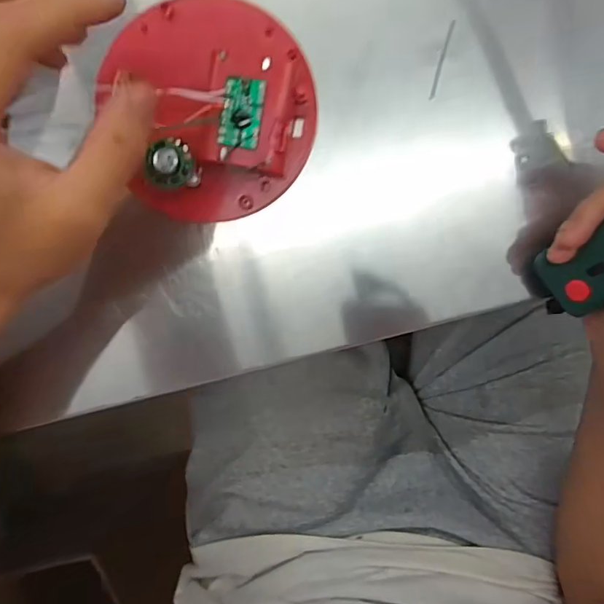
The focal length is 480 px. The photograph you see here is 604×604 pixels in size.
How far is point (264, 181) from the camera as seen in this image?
0.905ft

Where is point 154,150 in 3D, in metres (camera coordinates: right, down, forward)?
(-0.081, -0.083, 0.270)

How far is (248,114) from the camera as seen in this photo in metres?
0.257

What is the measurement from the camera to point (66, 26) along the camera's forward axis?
17.5 centimetres

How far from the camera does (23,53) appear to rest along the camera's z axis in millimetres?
169

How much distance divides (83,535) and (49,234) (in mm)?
1152

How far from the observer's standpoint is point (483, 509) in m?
0.407

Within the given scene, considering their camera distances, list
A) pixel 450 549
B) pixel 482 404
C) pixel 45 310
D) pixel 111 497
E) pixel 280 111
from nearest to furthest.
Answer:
pixel 280 111
pixel 45 310
pixel 450 549
pixel 482 404
pixel 111 497

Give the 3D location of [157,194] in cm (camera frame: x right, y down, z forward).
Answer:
(-8.1, -6.1, 27.8)

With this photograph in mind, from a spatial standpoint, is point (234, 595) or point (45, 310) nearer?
point (45, 310)

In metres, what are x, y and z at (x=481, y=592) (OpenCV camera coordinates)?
(0.139, 0.223, 0.366)

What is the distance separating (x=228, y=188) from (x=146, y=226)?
0.094m

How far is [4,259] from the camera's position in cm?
20.1

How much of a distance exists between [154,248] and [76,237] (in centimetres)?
14.7

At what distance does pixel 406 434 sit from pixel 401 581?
0.386 feet

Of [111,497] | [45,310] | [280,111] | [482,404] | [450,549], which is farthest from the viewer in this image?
[111,497]

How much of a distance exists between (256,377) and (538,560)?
280 mm

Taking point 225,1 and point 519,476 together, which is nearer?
point 225,1

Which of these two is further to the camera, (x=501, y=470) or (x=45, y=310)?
(x=501, y=470)

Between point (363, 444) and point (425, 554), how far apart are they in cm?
9.7

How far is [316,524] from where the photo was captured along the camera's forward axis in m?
0.399

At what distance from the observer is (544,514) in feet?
1.305

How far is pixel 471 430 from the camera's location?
0.426 metres
